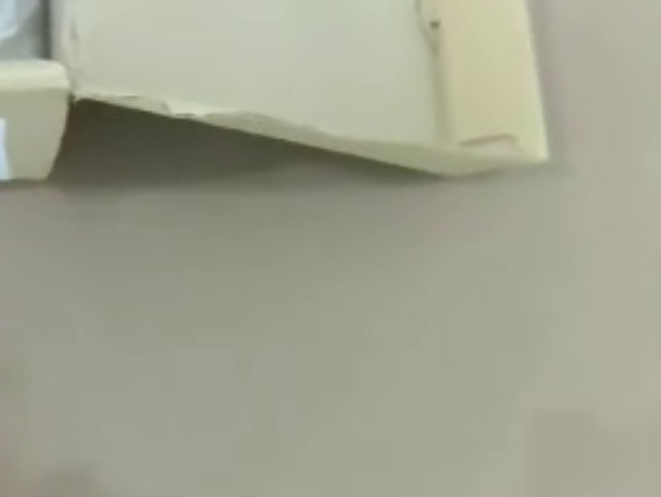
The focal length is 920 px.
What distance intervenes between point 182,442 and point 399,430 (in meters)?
0.094

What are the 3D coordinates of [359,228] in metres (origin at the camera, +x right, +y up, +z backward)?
(0.013, 0.009, -0.391)

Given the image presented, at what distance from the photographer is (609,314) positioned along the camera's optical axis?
433 millimetres

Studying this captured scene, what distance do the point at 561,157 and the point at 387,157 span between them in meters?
0.117

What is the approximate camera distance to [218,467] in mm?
354

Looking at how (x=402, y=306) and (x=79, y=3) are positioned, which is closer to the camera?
(x=79, y=3)

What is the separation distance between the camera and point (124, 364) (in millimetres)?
347

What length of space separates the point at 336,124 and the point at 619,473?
231 millimetres

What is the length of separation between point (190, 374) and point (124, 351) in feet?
0.091

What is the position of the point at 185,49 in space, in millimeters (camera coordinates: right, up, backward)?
(-41, 59, -262)

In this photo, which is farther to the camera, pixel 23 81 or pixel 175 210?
pixel 175 210

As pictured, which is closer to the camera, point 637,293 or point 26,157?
point 26,157

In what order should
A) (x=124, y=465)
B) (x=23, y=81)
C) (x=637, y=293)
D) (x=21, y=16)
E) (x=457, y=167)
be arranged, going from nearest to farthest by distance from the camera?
(x=23, y=81), (x=21, y=16), (x=124, y=465), (x=457, y=167), (x=637, y=293)

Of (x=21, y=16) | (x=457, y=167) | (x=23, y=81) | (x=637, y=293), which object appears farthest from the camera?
(x=637, y=293)

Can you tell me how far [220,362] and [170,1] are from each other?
155 mm

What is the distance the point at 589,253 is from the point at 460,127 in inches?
3.62

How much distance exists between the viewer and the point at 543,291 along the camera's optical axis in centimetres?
42.1

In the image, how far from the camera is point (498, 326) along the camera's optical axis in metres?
0.409

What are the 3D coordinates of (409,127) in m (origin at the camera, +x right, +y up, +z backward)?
(0.033, 0.049, -0.371)

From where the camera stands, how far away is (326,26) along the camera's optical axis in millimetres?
325

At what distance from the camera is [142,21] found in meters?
0.252

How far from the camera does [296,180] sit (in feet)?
1.258

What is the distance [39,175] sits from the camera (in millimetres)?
315
